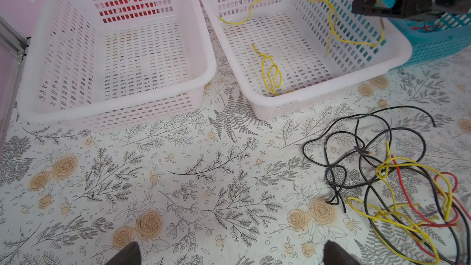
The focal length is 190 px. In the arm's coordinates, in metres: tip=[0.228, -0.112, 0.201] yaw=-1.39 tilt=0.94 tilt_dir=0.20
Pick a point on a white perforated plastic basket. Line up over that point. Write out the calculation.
White perforated plastic basket: pixel (120, 66)
Where the gripper would land: (235, 250)
Gap right in the image ≈ -0.239 m
Gap up in the image ≈ 0.325 m
Image right, in the arm's axes = (cos(yaw), sin(yaw)) = (cos(-1.39), sin(-1.39)) = (0.180, -0.984)
Image up, in the arm's axes = (-sin(yaw), cos(yaw)) = (0.984, 0.180)
Move = gap right × image right + gap up × image up = -0.239 × (0.180, -0.984) + 0.325 × (0.984, 0.180) = (0.277, 0.294) m
Target = tip + move = (0.228, -0.112) + (0.277, 0.294) = (0.505, 0.182) m
Length of the move = √(0.277² + 0.294²) = 0.404 m
Lined up already (within 0.02 m)? 0.404 ≥ 0.02, so no
